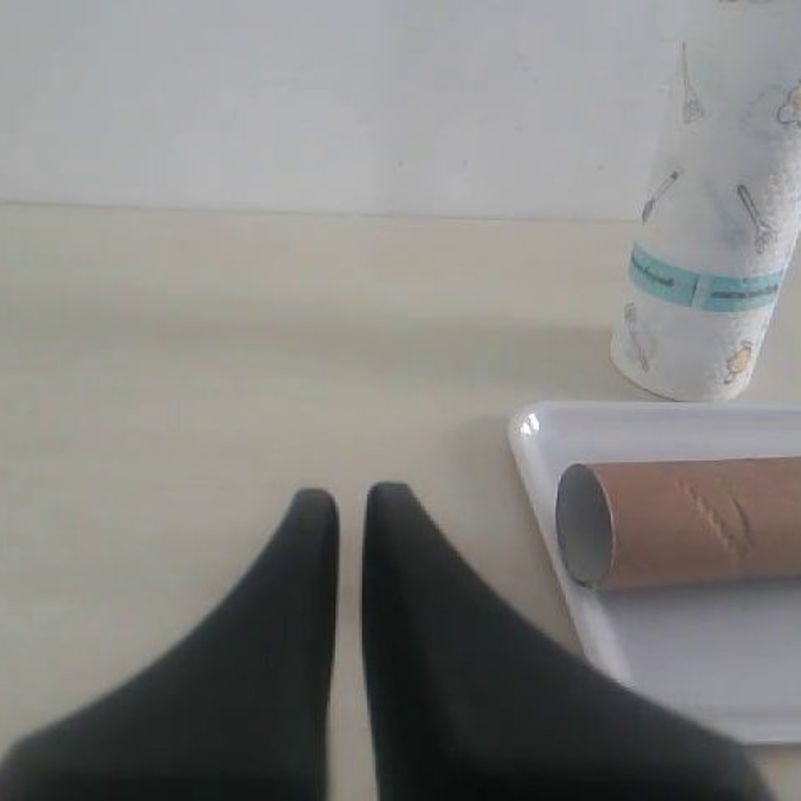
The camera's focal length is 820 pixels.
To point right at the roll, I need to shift 19cm to the right and 0cm up.
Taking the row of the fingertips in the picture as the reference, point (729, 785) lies below it.
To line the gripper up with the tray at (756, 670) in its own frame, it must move 15cm down.
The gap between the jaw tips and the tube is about 26cm.
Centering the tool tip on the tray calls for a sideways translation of 15cm to the right.
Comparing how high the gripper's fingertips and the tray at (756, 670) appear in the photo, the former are higher.
